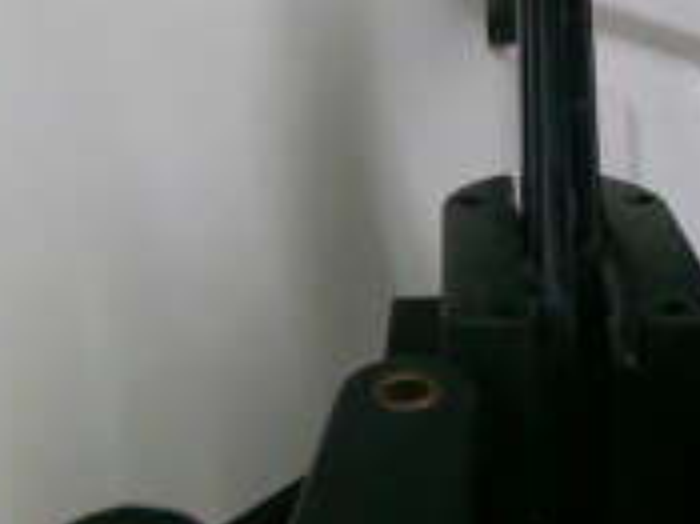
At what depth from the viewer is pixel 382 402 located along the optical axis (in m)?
0.071

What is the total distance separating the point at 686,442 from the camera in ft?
0.246

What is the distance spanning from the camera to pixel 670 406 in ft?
0.245

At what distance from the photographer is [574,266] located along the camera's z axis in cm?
8.9

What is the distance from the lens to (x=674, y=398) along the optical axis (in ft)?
0.244

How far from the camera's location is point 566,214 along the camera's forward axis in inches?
3.54

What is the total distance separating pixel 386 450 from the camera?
65mm

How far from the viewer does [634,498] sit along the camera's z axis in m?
0.077
